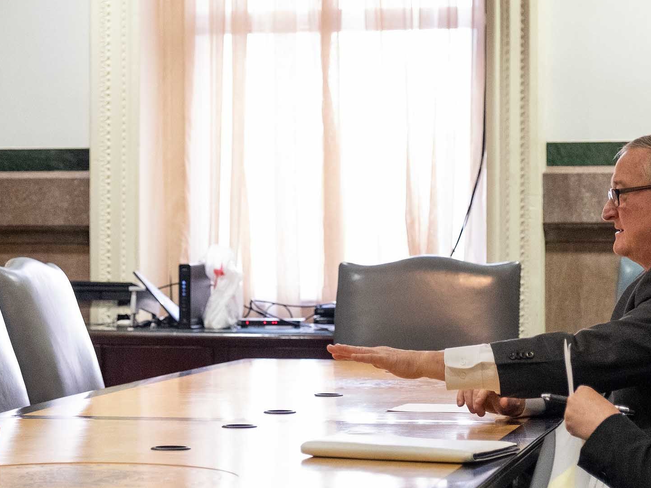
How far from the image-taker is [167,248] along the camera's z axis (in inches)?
233

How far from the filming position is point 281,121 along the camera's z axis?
577 cm

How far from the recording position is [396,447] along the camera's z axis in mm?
2214

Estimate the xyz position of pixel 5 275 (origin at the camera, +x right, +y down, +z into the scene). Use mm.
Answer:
(-914, 90, 3668)

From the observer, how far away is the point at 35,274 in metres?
3.85

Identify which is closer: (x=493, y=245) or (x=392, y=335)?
(x=392, y=335)

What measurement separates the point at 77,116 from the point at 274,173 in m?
0.93

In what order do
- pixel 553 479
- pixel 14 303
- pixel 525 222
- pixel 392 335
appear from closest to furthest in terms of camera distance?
pixel 553 479 < pixel 14 303 < pixel 392 335 < pixel 525 222

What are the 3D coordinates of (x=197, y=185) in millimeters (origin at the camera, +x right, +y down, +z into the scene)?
(-582, -268, 5901)

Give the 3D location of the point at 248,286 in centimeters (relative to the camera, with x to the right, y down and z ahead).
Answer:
(-34, 19, 581)

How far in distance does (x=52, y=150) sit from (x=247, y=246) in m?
0.99

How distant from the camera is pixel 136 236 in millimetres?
5743

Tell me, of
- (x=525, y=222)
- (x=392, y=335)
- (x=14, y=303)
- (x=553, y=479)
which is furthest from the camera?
(x=525, y=222)

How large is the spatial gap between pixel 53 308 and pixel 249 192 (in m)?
2.09

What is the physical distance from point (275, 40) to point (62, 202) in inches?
47.2

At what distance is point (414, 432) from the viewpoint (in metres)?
2.62

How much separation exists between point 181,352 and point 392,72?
157 cm

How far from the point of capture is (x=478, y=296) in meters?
4.33

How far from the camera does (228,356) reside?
201 inches

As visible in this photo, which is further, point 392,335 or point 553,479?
point 392,335

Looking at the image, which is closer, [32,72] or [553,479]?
[553,479]

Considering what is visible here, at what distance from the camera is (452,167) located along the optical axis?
18.6 feet

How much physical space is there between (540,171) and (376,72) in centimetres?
83
